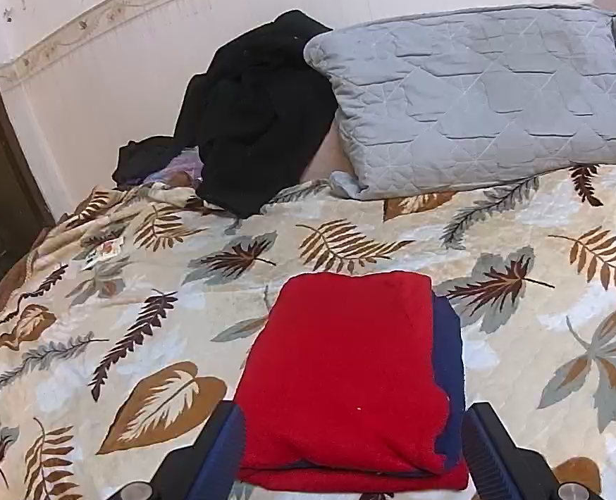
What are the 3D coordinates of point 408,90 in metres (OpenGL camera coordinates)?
(0.164, 0.274, -0.687)

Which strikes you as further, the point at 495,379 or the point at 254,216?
the point at 254,216

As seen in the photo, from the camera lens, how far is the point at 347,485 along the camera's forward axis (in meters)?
0.301

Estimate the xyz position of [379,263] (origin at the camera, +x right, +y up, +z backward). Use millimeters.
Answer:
(95, -17, -573)

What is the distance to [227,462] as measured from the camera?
10.0 cm

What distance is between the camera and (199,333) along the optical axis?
53.9 centimetres

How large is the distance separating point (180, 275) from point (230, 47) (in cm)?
62.1

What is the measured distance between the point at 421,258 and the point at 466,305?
0.366 ft

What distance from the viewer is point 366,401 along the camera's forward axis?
1.050ft

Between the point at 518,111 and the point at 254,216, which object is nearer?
the point at 518,111

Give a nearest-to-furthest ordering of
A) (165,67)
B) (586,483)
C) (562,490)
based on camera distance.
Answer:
1. (562,490)
2. (586,483)
3. (165,67)

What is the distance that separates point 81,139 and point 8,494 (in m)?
1.221

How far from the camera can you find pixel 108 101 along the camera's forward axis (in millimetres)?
1218

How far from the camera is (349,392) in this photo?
0.332m

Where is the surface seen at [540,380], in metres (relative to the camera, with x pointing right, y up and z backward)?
(0.213, -0.118, -0.345)

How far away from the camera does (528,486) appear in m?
0.071

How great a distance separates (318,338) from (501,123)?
484 mm

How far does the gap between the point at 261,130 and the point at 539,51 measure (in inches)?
21.55

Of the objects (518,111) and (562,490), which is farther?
(518,111)

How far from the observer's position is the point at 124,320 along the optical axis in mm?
608

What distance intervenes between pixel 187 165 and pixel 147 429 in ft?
2.268

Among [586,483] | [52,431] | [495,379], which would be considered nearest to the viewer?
[586,483]

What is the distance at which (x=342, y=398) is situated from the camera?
32.9 centimetres
